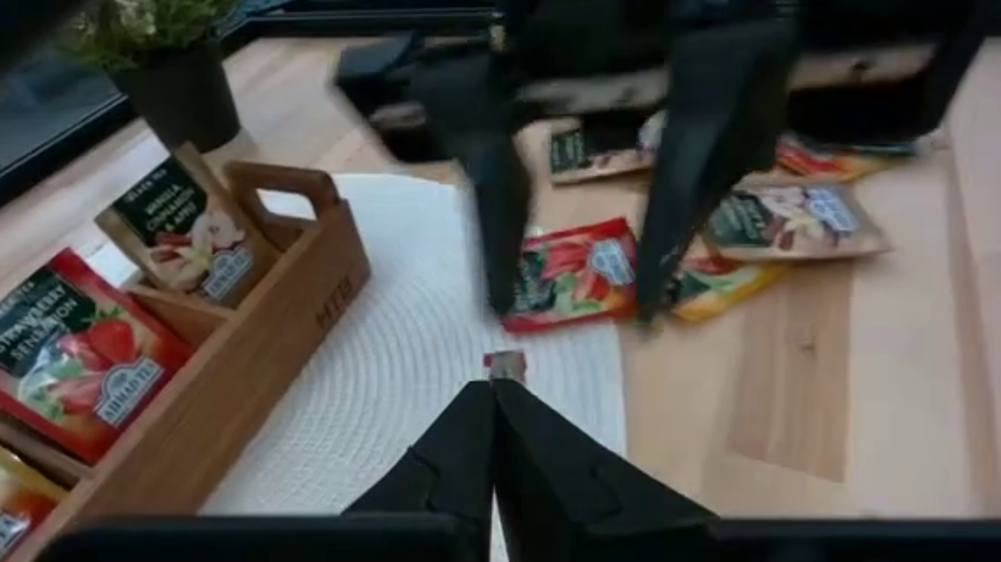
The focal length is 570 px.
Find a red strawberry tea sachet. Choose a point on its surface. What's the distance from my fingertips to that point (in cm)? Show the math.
Where the fingertips would meet: at (496, 409), depth ~ 11.0 cm
Red strawberry tea sachet: at (65, 353), depth ~ 22.8 cm
Forward = object depth - fingertip depth = 22.8 - 11.0 = 11.8 cm
Right of the fingertips ~ -16.3 cm
Down from the fingertips ~ -0.1 cm
Straight-line distance = sqrt(forward**2 + right**2 + down**2) = sqrt(11.8**2 + (-16.3)**2 + (-0.1)**2) = 20.1 cm
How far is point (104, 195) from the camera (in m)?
0.47
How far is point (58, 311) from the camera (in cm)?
22.6
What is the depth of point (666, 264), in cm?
16.2
